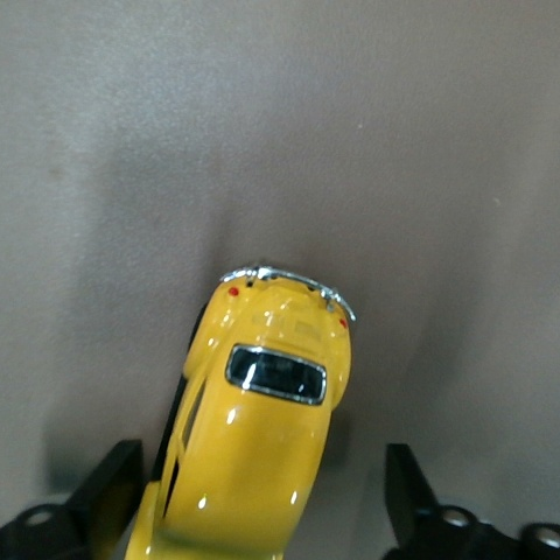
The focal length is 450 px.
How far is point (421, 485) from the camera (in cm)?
12.3
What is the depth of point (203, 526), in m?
0.113
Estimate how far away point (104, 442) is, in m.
0.145
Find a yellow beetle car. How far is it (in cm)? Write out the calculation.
Location: (267, 366)
Edges: (178, 406), (322, 451)
Span in the image = √((322 − 178)² + (451 − 406)²) = 151 px
True span ≈ 4.0 cm
Depth = focal length × true span ÷ span in the image = 450 × 4.0 ÷ 151 = 11.9 cm
